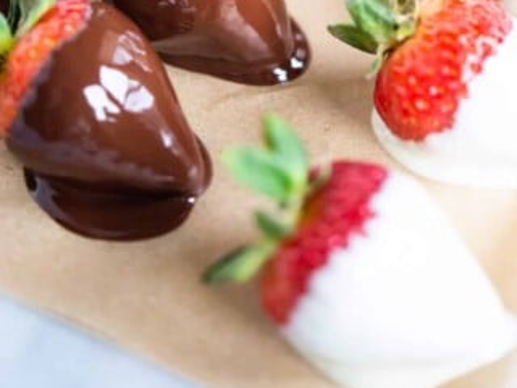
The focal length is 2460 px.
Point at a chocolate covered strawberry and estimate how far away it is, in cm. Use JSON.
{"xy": [362, 274], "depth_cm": 36.3}
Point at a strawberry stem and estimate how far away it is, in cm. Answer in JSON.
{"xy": [273, 183], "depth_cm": 35.8}
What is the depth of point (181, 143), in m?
0.397
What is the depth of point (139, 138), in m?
0.390
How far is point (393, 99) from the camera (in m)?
0.401
